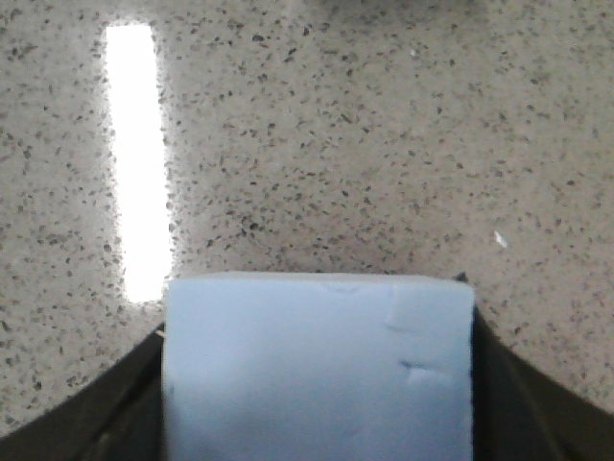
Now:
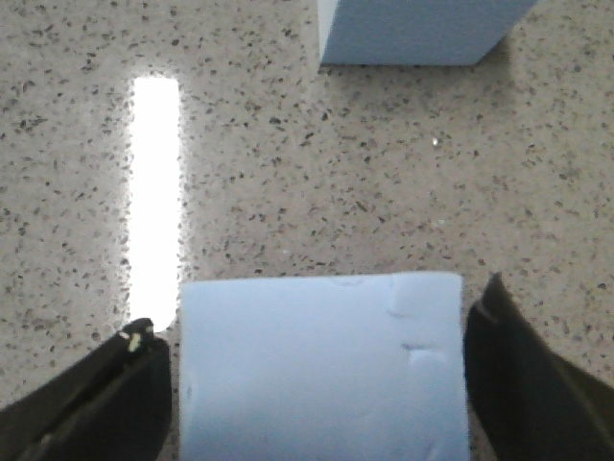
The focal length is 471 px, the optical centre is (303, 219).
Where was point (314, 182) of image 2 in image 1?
[300, 97]
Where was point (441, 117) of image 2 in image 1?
[418, 28]
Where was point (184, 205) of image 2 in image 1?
[178, 123]
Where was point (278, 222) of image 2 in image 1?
[268, 136]
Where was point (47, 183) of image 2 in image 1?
[45, 108]
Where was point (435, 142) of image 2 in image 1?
[412, 53]
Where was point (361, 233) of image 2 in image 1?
[346, 144]
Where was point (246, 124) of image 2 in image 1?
[230, 42]
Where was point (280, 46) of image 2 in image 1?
out of view
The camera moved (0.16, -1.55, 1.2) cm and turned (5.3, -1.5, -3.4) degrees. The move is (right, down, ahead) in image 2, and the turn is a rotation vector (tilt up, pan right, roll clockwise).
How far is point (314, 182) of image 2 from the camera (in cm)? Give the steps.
Match in image 1: (300, 97)
Lens distortion: small
With the camera's turn undone = (300, 97) rotated by (-5.3, 1.5, 3.4) degrees = (318, 143)
Parallax in y = 143 − 182 = -39 px
Pixels from centre = 143 − 219 = -76 px
Depth = (focal length × move down − pixels from centre × move ahead) ÷ parallax = (471 × (-1.55) − (-76) × 1.2) ÷ (-39) = (-730.05 − (-91.2)) ÷ (-39) = -638.85 ÷ (-39) = 16.4 cm
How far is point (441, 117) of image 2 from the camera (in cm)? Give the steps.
Match in image 1: (418, 28)
Lens distortion: small
With the camera's turn undone = (418, 28) rotated by (-5.3, 1.5, 3.4) degrees = (437, 83)
Parallax in y = 83 − 117 = -34 px
Pixels from centre = 83 − 219 = -136 px
Depth = (focal length × move down − pixels from centre × move ahead) ÷ parallax = (471 × (-1.55) − (-136) × 1.2) ÷ (-34) = (-730.05 − (-163.2)) ÷ (-34) = -566.85 ÷ (-34) = 16.7 cm
